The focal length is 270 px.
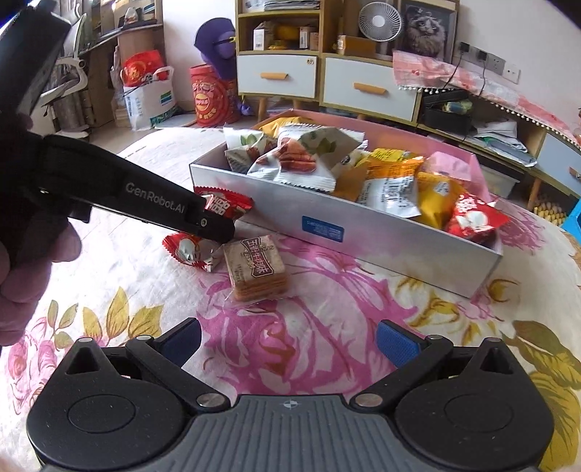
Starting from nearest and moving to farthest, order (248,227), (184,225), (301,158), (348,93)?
(184,225)
(301,158)
(248,227)
(348,93)

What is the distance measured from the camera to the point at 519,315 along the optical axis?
15.2cm

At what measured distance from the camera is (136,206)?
89 millimetres

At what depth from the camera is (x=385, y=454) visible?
0.124 ft

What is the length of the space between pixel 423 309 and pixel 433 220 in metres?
0.059

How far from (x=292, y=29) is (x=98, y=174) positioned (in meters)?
1.242

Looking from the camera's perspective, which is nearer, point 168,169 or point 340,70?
point 168,169

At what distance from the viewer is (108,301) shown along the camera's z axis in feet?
0.534

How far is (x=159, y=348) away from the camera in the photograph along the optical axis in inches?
3.42

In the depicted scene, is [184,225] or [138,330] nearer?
[184,225]

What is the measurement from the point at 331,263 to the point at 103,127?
2.231 metres

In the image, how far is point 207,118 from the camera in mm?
1215

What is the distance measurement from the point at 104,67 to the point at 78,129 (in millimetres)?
515

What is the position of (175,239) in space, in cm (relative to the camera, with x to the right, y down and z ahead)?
(-8.1, -1.2, 17.4)

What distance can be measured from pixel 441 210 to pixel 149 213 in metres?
0.175

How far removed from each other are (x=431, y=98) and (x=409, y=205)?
2.909 feet

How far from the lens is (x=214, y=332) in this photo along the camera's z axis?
151 millimetres

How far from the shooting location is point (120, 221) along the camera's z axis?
227mm

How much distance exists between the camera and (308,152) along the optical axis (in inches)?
6.54

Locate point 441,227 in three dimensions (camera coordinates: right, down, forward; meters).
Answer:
(0.101, -0.020, 0.162)

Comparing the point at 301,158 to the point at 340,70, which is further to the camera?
the point at 340,70

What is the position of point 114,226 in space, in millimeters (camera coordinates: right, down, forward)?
(-175, -30, 223)

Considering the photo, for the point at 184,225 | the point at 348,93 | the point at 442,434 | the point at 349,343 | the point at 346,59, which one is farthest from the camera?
the point at 348,93
